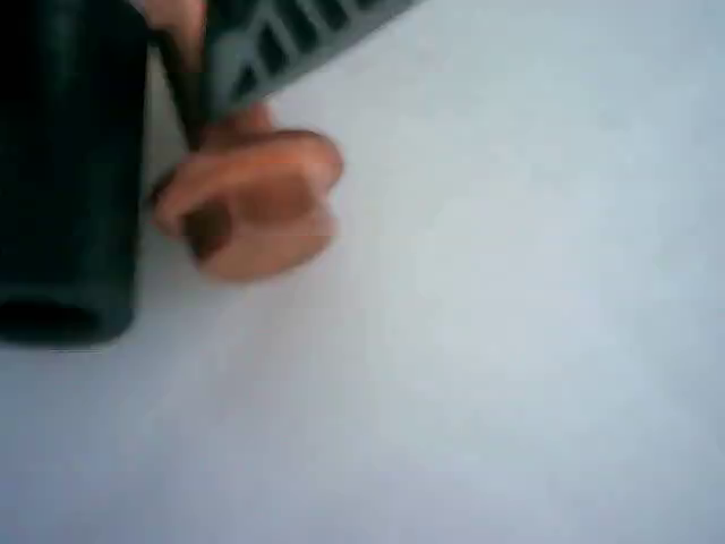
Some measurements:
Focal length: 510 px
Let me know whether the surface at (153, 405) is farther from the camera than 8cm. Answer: Yes.
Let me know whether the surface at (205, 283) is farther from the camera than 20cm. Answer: No.
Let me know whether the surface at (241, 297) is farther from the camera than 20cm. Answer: No.
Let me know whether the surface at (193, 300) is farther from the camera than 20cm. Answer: No.
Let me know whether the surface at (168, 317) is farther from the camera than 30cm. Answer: No.
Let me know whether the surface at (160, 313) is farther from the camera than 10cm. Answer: Yes.
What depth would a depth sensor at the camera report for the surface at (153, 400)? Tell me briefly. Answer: 16.5cm.
